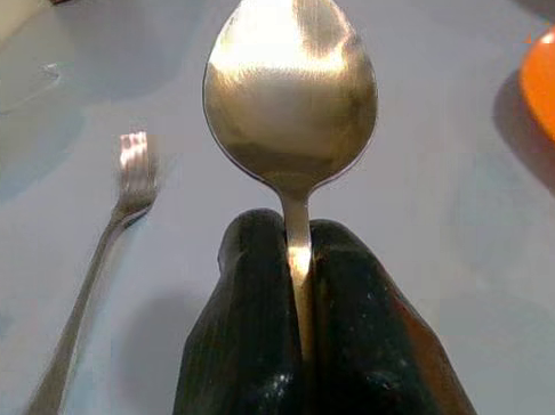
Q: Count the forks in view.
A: There is one fork.
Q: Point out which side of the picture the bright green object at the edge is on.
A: It's orange, not green; right side.
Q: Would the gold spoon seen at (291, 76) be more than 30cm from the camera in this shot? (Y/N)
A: N
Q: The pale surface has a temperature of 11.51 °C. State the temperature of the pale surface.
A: The pale surface is at 11.51 °C.
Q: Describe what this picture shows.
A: Dark gripper fingers hold a shiny metal spoon above a pale surface, with a fork lying to the left and part of an orange object at the right edge.
